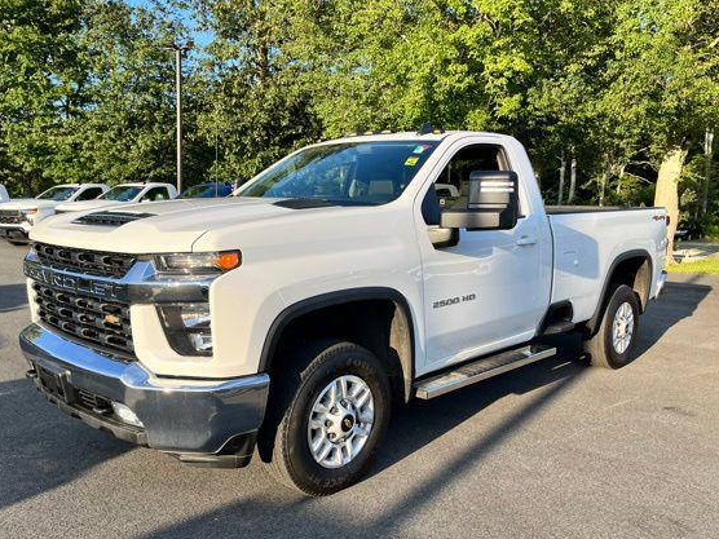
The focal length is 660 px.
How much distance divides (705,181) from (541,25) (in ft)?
72.4

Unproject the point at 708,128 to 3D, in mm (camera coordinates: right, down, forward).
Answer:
(7542, -3049, 14591)

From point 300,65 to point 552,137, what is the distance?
9513mm

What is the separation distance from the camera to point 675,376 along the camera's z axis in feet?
19.8

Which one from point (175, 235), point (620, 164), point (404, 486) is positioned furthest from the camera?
point (620, 164)

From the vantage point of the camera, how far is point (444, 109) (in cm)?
1347

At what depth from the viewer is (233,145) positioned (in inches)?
969

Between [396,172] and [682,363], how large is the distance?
158 inches

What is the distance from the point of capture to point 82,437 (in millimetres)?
4239

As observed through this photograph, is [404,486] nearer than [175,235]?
No

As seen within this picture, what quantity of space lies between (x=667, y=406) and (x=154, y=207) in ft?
13.3

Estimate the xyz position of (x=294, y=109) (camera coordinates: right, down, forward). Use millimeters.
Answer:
(-2429, -5945, 24706)

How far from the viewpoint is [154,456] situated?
397cm

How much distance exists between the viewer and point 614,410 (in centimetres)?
503

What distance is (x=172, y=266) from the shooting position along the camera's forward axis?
2969 millimetres

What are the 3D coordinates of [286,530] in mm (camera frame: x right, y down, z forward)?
(-354, 1263, 3175)

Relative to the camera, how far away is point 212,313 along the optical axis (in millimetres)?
2918

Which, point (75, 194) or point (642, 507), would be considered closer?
point (642, 507)

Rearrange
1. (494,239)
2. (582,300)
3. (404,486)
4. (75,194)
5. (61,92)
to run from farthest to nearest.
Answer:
1. (61,92)
2. (75,194)
3. (582,300)
4. (494,239)
5. (404,486)

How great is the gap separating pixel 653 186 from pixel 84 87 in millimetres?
30008

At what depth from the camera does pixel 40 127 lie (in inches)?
1085

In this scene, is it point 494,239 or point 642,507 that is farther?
point 494,239

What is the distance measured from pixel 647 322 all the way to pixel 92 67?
24925 mm
